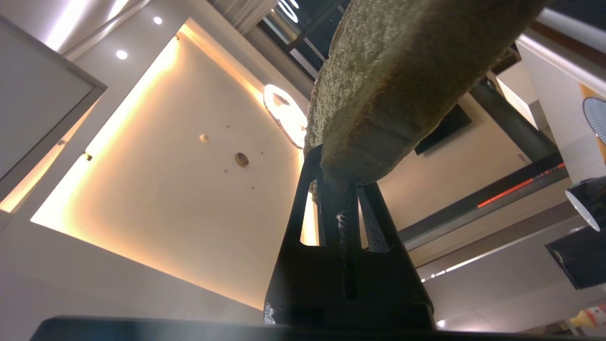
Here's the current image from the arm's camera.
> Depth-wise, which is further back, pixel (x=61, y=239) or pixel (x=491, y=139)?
pixel (x=491, y=139)
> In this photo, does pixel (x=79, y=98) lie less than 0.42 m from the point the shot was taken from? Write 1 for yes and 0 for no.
0
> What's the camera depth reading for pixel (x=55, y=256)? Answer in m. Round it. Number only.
1.5
